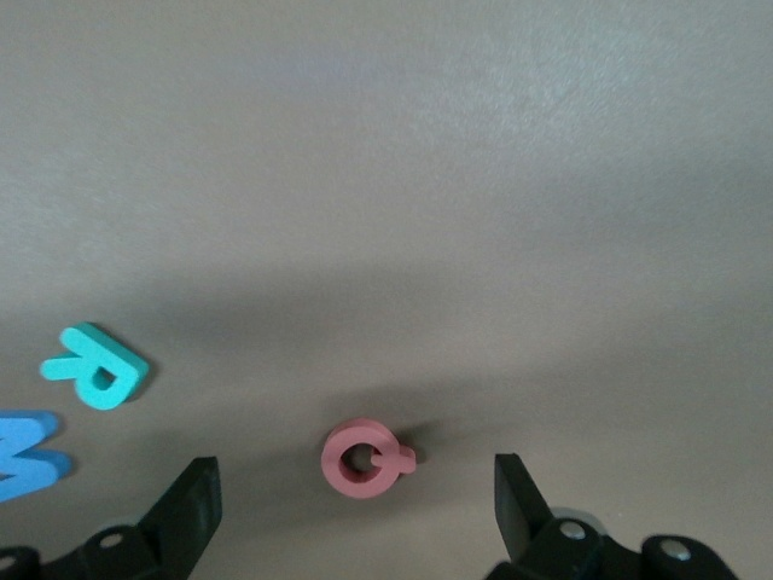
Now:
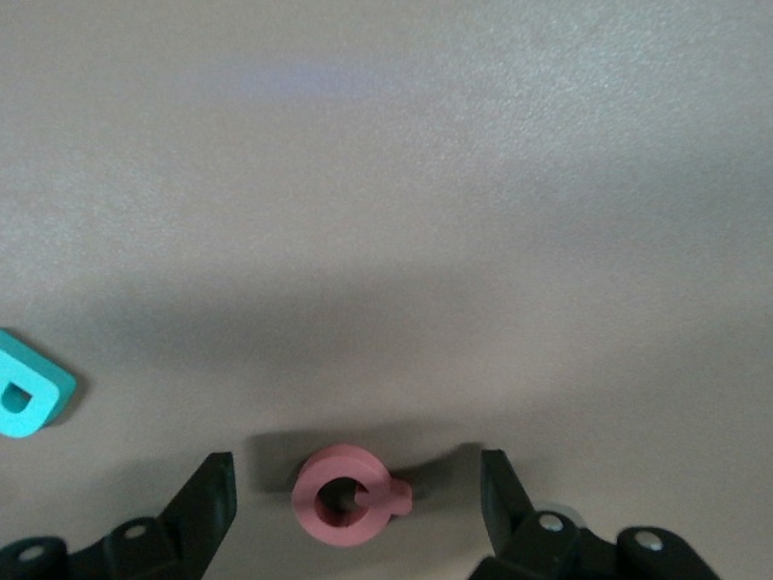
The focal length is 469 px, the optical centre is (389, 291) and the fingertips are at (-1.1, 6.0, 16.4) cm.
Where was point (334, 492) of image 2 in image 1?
[355, 453]
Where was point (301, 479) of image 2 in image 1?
[328, 444]
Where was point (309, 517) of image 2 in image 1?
[335, 475]
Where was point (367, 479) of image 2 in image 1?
[381, 444]
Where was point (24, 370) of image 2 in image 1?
[110, 356]
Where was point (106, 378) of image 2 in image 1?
[172, 363]
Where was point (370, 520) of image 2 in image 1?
[383, 477]
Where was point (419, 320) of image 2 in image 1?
[424, 307]
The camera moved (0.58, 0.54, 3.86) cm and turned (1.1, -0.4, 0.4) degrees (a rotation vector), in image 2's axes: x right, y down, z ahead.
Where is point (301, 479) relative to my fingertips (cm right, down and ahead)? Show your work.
In image 1: (328, 444)
Lens distortion: small
With the camera's turn undone = (328, 444) rotated by (-1.1, 0.4, -0.4) degrees = (332, 454)
Shift in x = 332 − 301 = 31 px
Pixels from centre = 332 − 389 = -57 px
Depth = (focal length × move right − pixels from centre × move ahead) / shift = (469 × 0.58 − (-57) × 3.86) / 31 = (272.02 − (-220.02)) / 31 = 492.04 / 31 = 15.9 cm
Right of the camera = (x − centre x) × depth / focal length = (301 − 389) × 15.9 / 469 = -3.0 cm
Down from the camera = (y − centre y) × depth / focal length = (479 − 291) × 15.9 / 469 = 6.4 cm
From the fingertips = (right, down, depth) − fingertips = (-3.0, 6.4, 15.9) − (-1.1, 6.0, 16.4) = (-1.9, 0.4, -0.5) cm
Between the fingers? yes
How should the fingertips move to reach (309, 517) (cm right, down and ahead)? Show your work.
In image 1: (335, 475)
Lens distortion: small
With the camera's turn undone = (335, 475) rotated by (-1.1, 0.4, -0.4) degrees = (339, 486)
Shift in y = 486 − 517 = -31 px
Pixels from centre = 486 − 291 = 195 px
Depth = (focal length × move down − pixels from centre × move ahead) / shift = (469 × 0.54 − 195 × 3.86) / (-31) = (253.26 − 752.7) / (-31) = -499.44 / (-31) = 16.1 cm
Right of the camera = (x − centre x) × depth / focal length = (309 − 389) × 16.1 / 469 = -2.7 cm
Down from the camera = (y − centre y) × depth / focal length = (517 − 291) × 16.1 / 469 = 7.8 cm
From the fingertips = (right, down, depth) − fingertips = (-2.7, 7.8, 16.1) − (-1.1, 6.0, 16.4) = (-1.6, 1.8, -0.3) cm
Between the fingers? maybe
